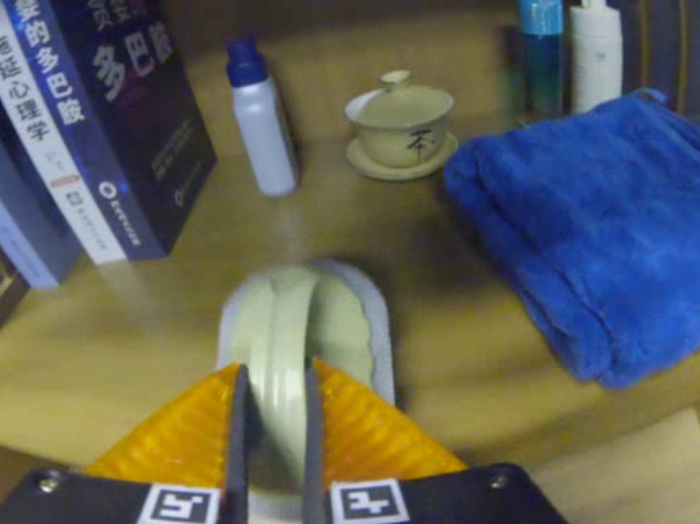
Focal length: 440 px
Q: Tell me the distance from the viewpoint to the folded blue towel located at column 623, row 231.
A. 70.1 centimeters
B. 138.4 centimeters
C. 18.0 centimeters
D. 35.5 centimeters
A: C.
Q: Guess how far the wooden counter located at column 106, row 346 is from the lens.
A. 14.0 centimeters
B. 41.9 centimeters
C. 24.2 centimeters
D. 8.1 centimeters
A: C.
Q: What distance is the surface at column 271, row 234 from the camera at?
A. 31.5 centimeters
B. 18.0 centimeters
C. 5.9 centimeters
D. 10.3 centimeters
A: A.
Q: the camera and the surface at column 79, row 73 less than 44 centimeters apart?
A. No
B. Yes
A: B.
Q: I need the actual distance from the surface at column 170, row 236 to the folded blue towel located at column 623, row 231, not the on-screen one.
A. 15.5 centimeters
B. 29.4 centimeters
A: B.
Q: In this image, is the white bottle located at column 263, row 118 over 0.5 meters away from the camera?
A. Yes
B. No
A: B.
